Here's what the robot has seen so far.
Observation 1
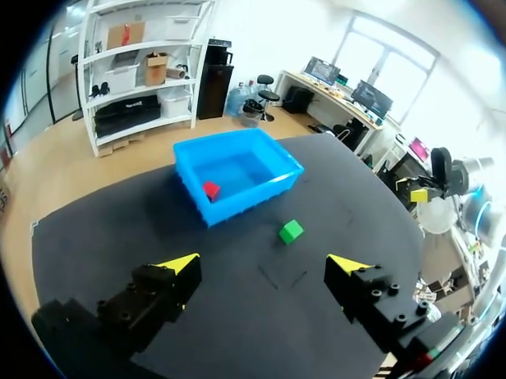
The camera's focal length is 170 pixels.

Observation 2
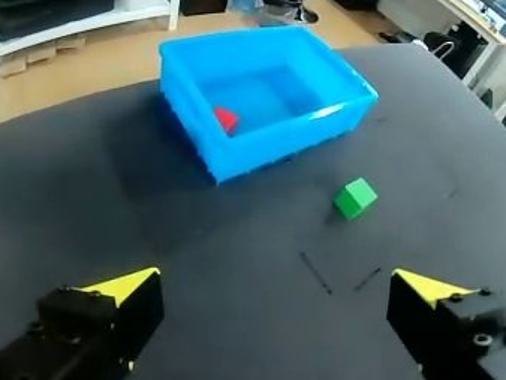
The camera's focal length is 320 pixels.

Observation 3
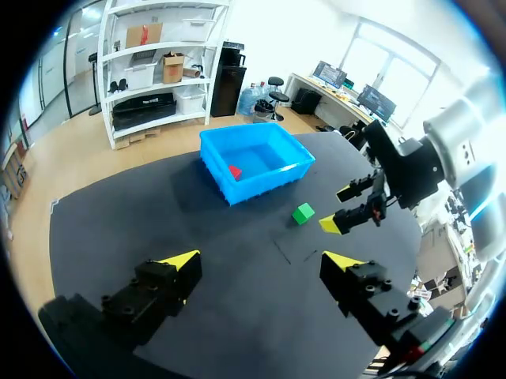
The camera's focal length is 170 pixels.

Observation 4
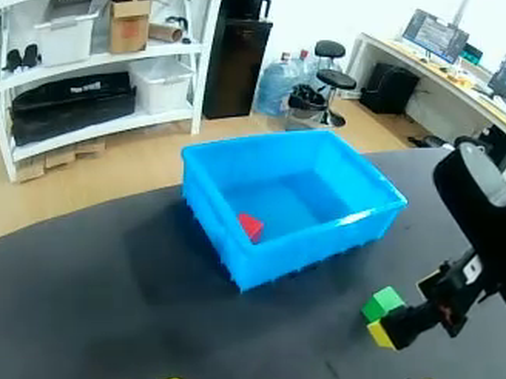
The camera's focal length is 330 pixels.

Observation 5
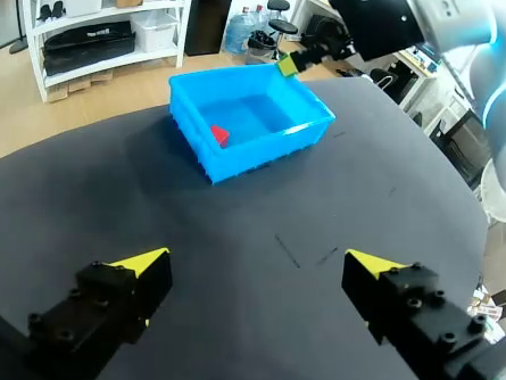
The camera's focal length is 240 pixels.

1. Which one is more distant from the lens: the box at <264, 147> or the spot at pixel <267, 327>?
The box at <264, 147>
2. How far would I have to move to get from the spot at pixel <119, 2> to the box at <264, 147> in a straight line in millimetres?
1458 mm
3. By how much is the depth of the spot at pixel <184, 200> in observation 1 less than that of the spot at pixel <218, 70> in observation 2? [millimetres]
77 mm
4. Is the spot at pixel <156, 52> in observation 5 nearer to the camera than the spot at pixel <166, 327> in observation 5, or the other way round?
The spot at pixel <166, 327> in observation 5
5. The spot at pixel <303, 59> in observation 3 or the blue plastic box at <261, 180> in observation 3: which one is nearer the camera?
The blue plastic box at <261, 180> in observation 3
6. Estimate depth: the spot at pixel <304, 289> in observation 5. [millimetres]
273 mm
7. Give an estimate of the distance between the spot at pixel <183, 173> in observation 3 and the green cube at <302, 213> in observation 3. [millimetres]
269 mm
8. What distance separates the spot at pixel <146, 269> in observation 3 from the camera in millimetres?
62 mm
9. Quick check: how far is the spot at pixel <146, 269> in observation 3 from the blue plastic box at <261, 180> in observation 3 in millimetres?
257 mm
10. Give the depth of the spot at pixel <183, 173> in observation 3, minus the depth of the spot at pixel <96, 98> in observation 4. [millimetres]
-1209 mm
